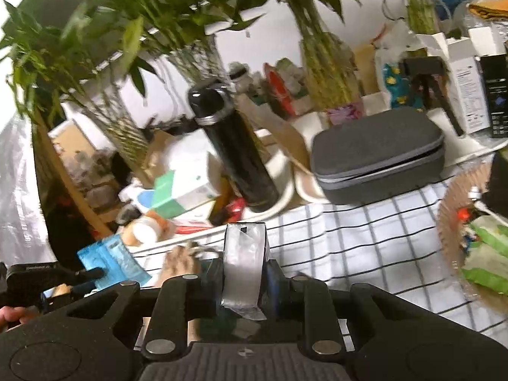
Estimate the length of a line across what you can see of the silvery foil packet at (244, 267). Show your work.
True size ≈ 4.5 cm
Edge pixels: (243, 317), (246, 223)
Size in the image = √((246 - 243)² + (317 - 223)²) = 94 px
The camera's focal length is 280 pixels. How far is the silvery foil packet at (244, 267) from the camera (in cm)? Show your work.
Depth = focal length · true size / size in the image = 280 · 4.5 / 94 = 13.4 cm
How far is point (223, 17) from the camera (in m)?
0.38
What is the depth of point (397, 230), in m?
0.35
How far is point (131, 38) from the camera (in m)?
0.36
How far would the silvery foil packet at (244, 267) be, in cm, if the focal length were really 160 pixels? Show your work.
Depth = focal length · true size / size in the image = 160 · 4.5 / 94 = 7.7 cm
